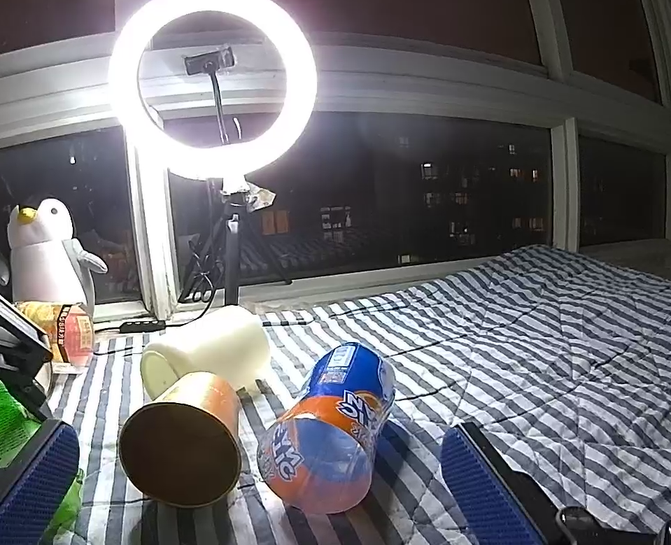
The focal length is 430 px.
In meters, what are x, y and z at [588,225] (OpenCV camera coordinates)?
(0.675, -0.129, 0.996)

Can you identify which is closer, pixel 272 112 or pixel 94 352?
pixel 94 352

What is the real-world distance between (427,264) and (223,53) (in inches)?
20.11

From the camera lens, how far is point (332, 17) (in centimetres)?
66.9

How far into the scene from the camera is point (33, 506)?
66 millimetres

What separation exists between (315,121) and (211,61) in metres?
0.213

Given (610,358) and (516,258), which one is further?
(516,258)

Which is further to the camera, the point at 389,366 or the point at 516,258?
the point at 516,258

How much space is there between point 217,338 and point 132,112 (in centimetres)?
33.1

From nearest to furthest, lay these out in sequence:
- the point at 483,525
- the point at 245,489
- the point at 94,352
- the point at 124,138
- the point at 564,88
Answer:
the point at 483,525 → the point at 245,489 → the point at 94,352 → the point at 124,138 → the point at 564,88

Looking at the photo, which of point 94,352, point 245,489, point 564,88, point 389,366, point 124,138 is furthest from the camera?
point 564,88

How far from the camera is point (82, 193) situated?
0.583 meters

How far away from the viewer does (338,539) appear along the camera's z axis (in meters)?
0.200

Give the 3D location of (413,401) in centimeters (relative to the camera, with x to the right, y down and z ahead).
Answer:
(6.6, 10.4, 34.1)

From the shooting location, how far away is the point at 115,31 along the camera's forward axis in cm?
50.9

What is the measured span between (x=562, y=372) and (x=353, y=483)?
10.02 inches

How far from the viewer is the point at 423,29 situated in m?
0.737

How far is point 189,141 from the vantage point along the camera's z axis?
60.4cm

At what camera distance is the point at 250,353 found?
35.5cm

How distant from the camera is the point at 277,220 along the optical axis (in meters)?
0.706

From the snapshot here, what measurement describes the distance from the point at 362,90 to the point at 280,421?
0.577 meters

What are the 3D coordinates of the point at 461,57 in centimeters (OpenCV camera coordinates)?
(26.6, -42.6, 76.4)

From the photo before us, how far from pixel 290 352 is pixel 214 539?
0.851 ft
